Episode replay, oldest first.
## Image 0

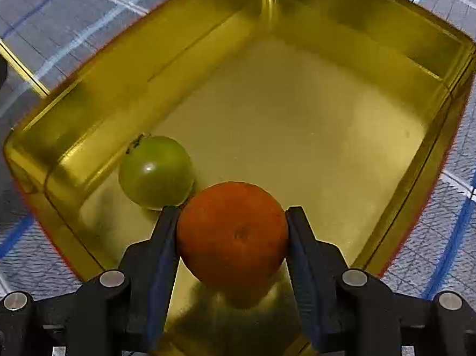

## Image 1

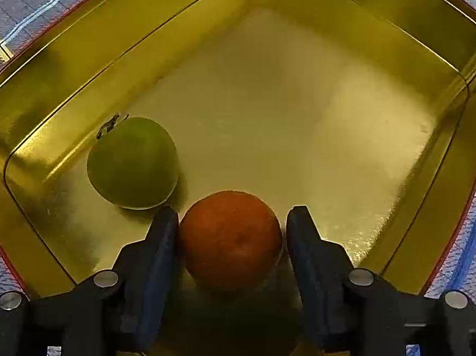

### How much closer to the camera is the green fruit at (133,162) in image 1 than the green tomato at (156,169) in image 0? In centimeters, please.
3

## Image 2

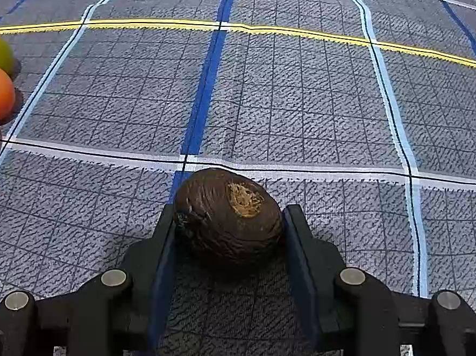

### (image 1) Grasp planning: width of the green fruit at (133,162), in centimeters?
4

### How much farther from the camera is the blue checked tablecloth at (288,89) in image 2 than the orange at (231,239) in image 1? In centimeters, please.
7

